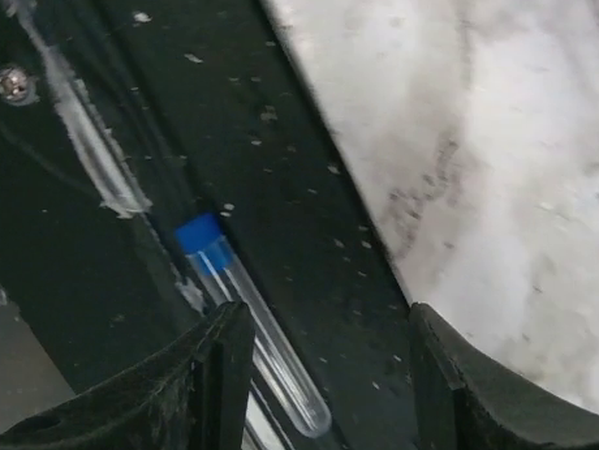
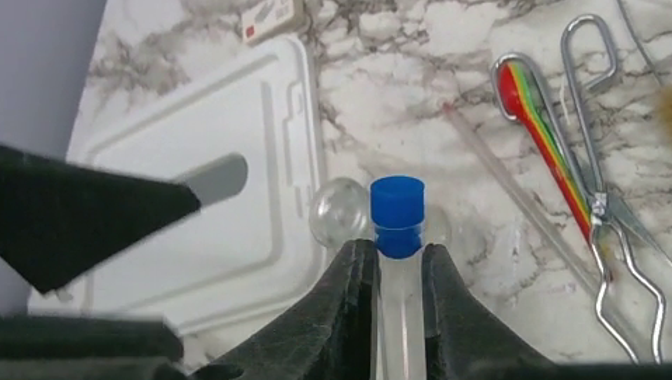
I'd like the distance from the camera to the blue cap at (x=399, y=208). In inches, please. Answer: 5.4
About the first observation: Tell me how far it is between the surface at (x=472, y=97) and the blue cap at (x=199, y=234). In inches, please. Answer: 3.5
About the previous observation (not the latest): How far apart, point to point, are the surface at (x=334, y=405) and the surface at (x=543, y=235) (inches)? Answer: 3.5
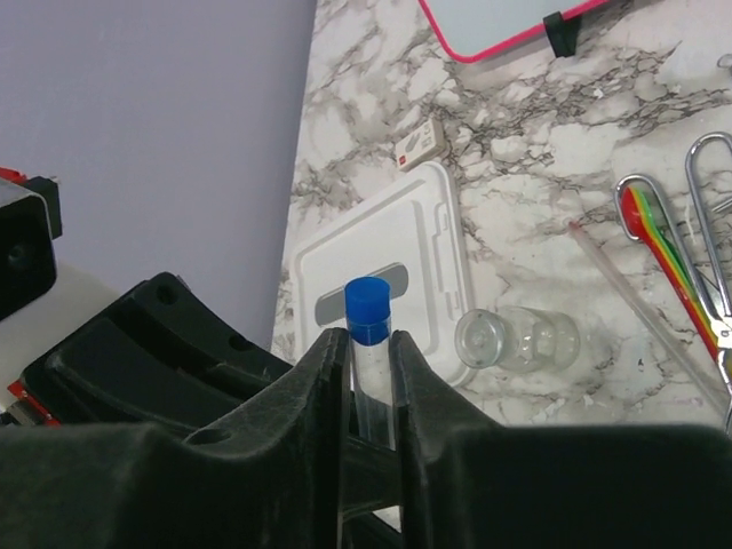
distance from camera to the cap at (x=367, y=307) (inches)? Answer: 5.3
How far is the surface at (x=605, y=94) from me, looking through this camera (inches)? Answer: 13.8
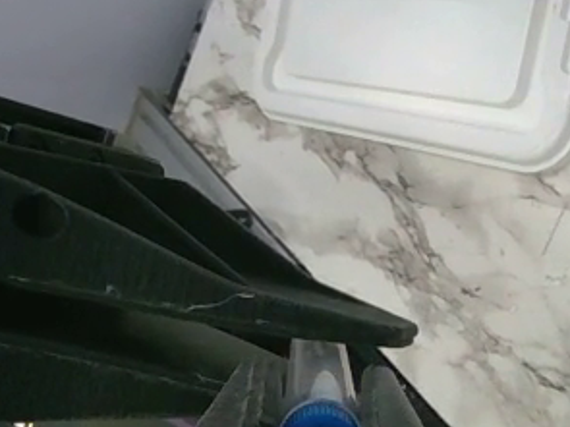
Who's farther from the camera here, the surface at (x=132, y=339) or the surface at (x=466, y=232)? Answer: surface at (x=466, y=232)
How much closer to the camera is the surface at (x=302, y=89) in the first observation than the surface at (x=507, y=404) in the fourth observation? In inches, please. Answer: 11.9
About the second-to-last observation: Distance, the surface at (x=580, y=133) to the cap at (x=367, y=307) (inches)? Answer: 11.9
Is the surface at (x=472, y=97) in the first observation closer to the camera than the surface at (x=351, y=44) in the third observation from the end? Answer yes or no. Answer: Yes
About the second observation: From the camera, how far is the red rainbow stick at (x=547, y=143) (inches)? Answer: 13.4
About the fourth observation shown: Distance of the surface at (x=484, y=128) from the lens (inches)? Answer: 18.7
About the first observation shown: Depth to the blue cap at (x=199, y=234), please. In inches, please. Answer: 7.0
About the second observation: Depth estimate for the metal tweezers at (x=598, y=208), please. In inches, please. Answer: 12.3
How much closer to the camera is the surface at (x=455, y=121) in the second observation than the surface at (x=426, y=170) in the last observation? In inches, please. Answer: 5.4
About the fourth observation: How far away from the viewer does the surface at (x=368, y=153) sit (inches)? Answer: 22.3
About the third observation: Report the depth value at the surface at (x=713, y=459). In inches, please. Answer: 1.2
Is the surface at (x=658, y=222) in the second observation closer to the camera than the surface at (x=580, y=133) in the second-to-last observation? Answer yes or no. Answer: Yes
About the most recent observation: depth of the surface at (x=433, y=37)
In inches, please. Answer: 20.0
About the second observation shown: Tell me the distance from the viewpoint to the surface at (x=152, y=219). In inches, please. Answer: 10.4
